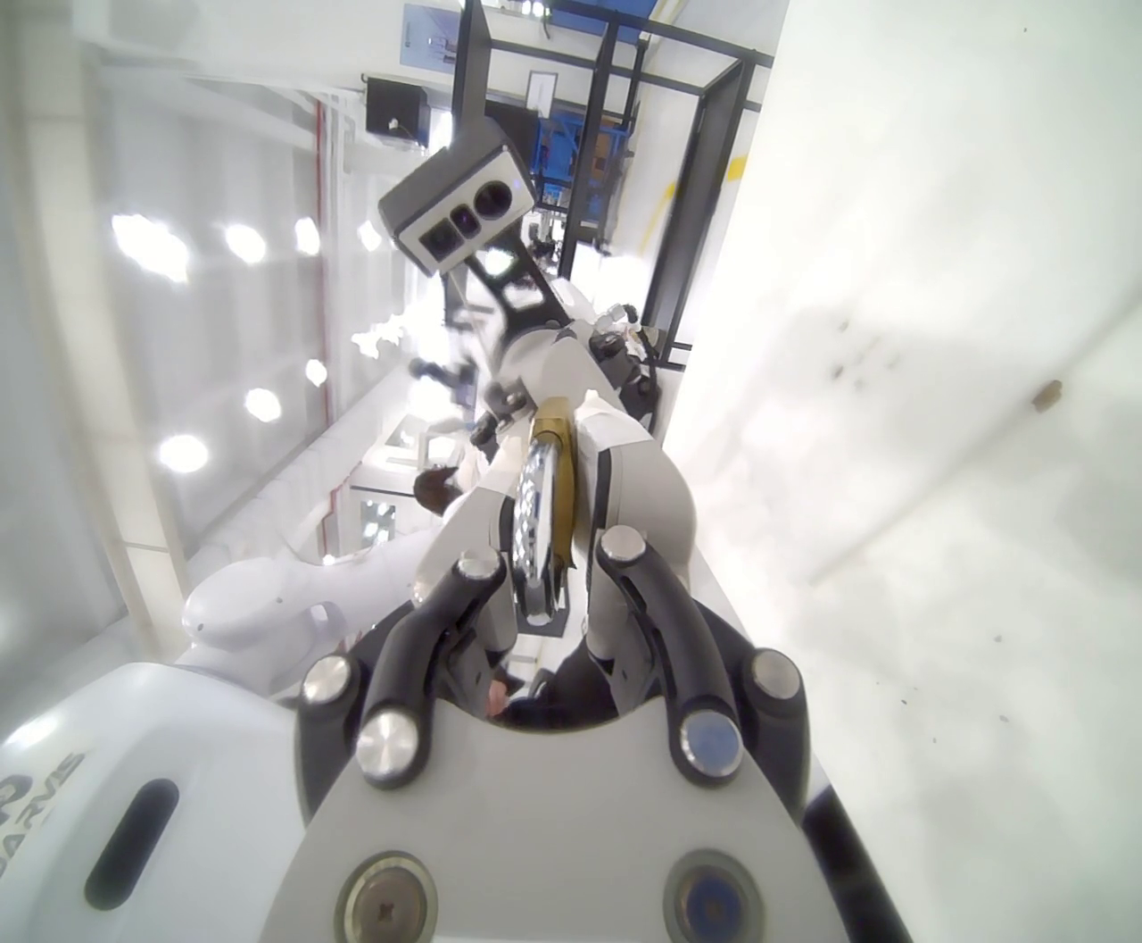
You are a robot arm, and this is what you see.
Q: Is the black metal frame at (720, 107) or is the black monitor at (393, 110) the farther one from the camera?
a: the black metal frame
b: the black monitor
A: b: the black monitor
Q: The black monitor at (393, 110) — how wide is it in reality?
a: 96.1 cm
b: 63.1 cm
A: b: 63.1 cm
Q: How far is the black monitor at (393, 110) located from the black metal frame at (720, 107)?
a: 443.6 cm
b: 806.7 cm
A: a: 443.6 cm
